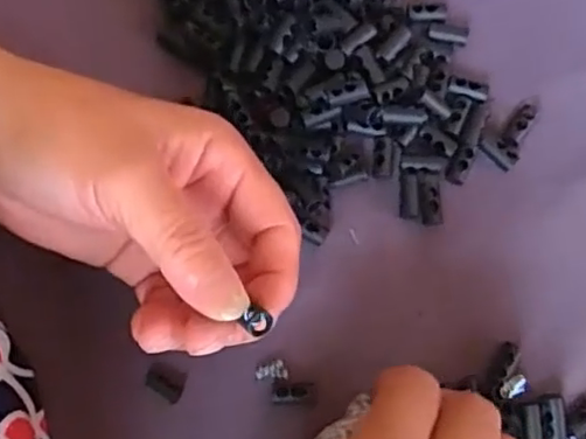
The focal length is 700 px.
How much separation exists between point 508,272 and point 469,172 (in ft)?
0.157

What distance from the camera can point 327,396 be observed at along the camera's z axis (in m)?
0.292

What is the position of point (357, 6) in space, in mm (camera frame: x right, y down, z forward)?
(30, -97, 320)

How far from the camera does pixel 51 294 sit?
323 millimetres

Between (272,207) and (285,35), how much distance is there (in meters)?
0.095

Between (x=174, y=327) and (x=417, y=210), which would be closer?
(x=174, y=327)

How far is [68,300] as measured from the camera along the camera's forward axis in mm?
322

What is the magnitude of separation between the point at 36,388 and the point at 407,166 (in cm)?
18.7

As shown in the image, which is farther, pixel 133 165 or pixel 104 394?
pixel 104 394

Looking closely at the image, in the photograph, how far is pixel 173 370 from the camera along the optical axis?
0.303 metres

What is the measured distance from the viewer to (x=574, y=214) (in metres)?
0.311

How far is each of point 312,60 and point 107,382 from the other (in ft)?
0.552

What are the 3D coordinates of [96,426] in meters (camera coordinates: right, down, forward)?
(-0.083, 0.088, 0.297)

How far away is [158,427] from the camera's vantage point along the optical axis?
295 millimetres

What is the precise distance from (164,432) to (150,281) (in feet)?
0.220

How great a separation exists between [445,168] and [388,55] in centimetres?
5.7

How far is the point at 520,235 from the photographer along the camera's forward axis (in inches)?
12.16

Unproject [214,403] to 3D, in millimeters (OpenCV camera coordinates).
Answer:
(-34, 78, 297)

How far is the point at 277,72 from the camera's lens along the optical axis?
1.020ft

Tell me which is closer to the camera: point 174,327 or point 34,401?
point 174,327

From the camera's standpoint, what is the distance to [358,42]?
0.313 meters
